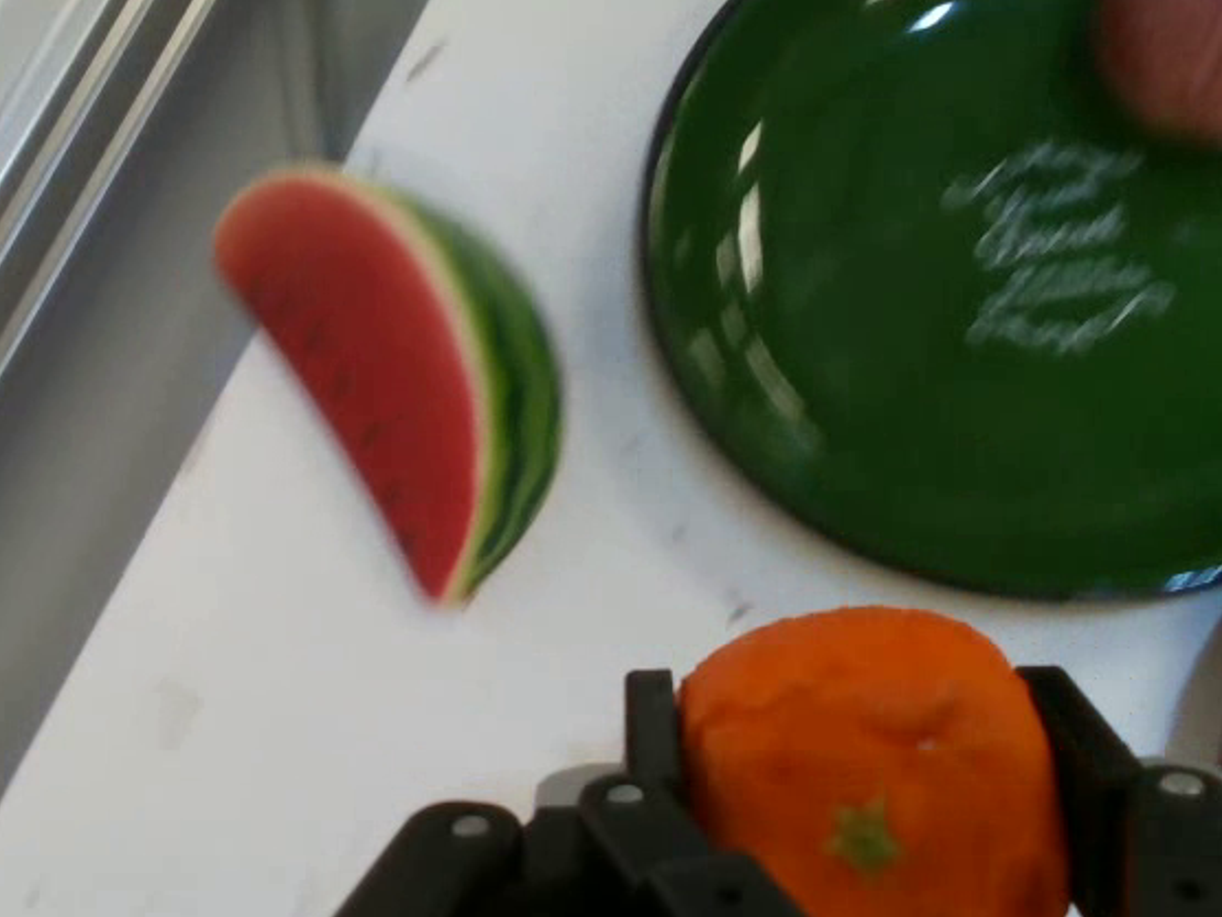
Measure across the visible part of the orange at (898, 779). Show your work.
Real size ≈ 4.2 cm
Endpoints: (693, 800), (1052, 765)
Apparent size = √((1052 − 693)² + (800 − 765)²) = 361 px
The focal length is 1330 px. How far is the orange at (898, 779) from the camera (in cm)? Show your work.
Distance = focal length × real size / apparent size = 1330 × 4.2 / 361 = 15.5 cm
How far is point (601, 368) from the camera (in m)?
0.414
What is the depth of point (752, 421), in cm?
38.0
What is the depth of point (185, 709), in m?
0.419
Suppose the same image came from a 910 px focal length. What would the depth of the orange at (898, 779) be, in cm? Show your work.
Distance = focal length × real size / apparent size = 910 × 4.2 / 361 = 10.6 cm
